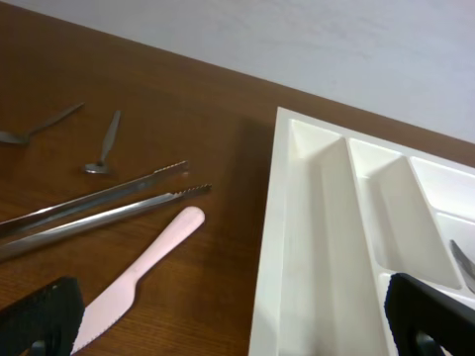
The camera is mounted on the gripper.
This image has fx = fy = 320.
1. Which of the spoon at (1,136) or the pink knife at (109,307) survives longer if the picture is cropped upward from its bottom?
The spoon
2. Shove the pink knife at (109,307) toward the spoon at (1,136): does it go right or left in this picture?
Left
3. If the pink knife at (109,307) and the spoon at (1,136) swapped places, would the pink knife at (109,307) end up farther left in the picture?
Yes
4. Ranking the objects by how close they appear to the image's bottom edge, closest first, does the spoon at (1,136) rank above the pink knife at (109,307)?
No
